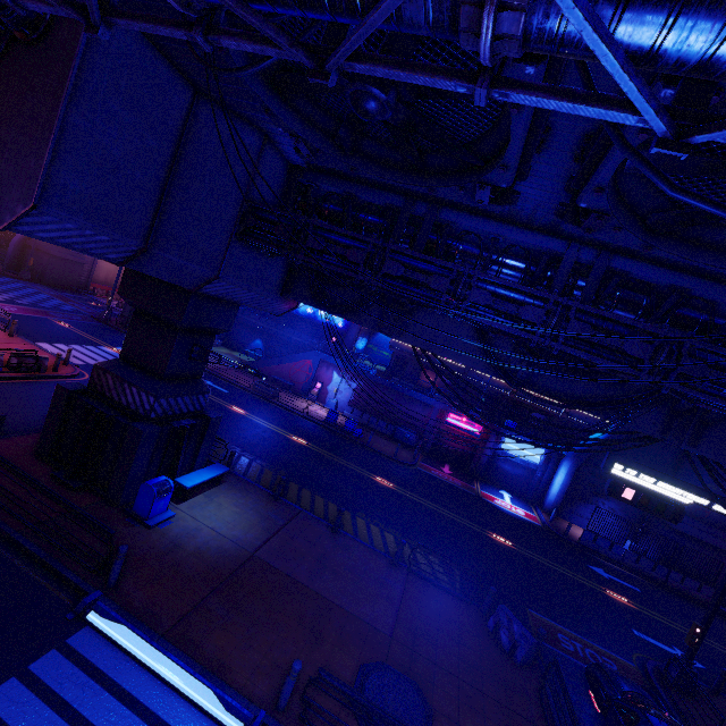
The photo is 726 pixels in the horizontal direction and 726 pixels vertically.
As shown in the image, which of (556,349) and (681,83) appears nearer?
(681,83)

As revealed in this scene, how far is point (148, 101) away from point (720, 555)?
121 ft

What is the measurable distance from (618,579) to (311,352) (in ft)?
94.6

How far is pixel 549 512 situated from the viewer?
1133 inches

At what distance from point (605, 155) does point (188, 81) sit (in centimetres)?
1034

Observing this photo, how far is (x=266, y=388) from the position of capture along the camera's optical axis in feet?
101

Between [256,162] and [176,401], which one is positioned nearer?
[256,162]

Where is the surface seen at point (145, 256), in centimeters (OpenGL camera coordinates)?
(-636, 311, -1063)

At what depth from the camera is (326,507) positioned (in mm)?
17109

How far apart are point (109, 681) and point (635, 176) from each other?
526 inches

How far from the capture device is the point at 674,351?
857cm

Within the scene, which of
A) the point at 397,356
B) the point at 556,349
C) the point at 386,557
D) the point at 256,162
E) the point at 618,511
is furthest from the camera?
the point at 397,356

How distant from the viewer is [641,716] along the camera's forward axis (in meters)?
9.54

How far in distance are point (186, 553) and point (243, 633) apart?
10.4ft

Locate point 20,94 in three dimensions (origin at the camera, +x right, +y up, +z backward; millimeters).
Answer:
(-7320, 5742, -7770)

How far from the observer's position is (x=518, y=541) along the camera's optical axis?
21734mm

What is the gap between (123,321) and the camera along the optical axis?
36.1 meters

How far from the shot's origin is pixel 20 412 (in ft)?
50.2

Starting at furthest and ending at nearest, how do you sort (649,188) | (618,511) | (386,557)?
1. (618,511)
2. (386,557)
3. (649,188)

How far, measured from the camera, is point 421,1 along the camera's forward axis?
217 cm

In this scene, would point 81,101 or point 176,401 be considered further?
point 176,401

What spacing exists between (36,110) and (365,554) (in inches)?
635

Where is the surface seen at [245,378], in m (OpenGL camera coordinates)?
(-11.16, -1.46, -34.50)
